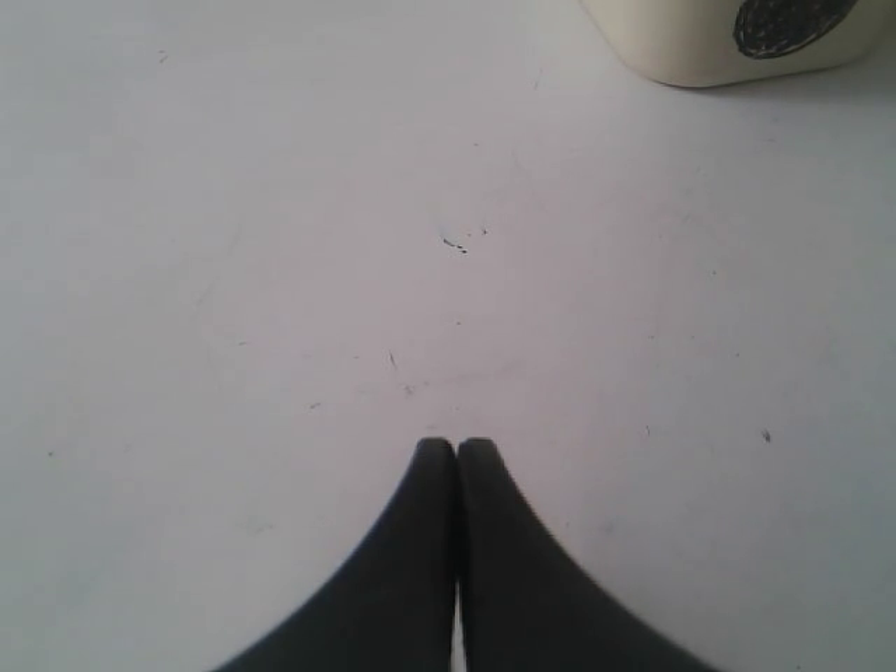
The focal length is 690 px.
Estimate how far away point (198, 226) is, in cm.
32.8
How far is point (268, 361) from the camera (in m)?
0.27
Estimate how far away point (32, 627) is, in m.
0.20
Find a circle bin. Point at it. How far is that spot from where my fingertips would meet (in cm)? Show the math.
Where the fingertips would meet: pixel (455, 488), depth ~ 12.0 cm
Circle bin: pixel (700, 42), depth ~ 36.7 cm
Forward = object depth - fingertip depth = 36.7 - 12.0 = 24.7 cm
Right of the fingertips ~ 13.3 cm
Down from the fingertips ~ -17.0 cm
Total distance = sqrt(forward**2 + right**2 + down**2) = sqrt(24.7**2 + 13.3**2 + (-17.0)**2) = 32.8 cm
